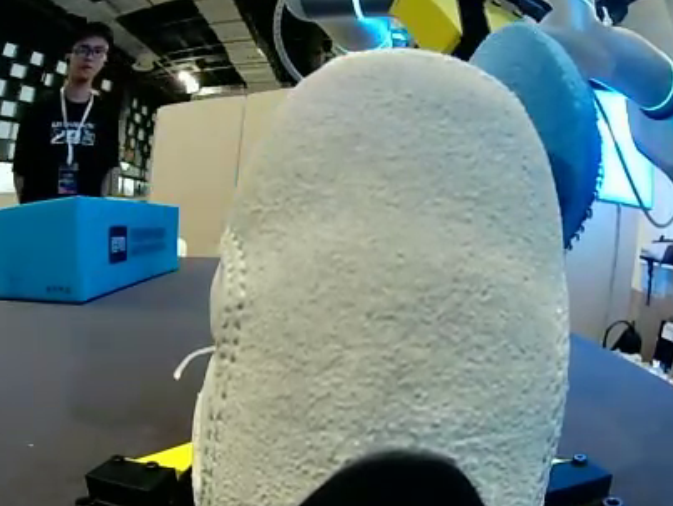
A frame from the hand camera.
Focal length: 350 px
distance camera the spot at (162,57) About 4.9 meters.
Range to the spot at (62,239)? About 0.4 meters.
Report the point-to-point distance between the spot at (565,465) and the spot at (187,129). About 2.9 meters.
